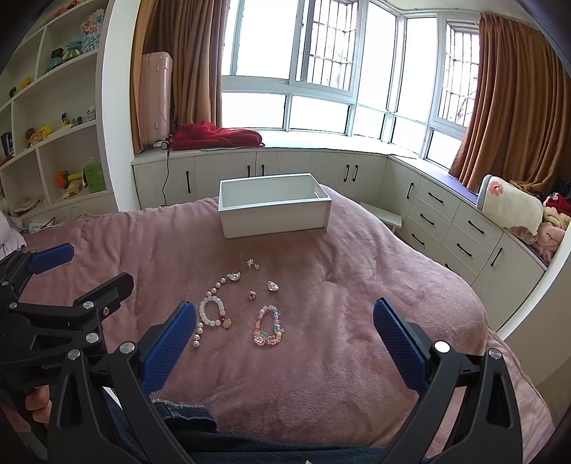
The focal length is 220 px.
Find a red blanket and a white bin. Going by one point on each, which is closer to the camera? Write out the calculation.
Red blanket: at (205, 134), depth ~ 109.8 cm
White bin: at (264, 207), depth ~ 52.6 cm
Compare the depths: 52.6 < 109.8
Answer: white bin
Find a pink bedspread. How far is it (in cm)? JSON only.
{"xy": [330, 384], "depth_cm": 25.5}
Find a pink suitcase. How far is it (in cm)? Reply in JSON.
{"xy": [153, 87], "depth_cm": 85.7}
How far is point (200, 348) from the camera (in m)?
0.32
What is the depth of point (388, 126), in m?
2.04
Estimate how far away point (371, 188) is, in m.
1.65
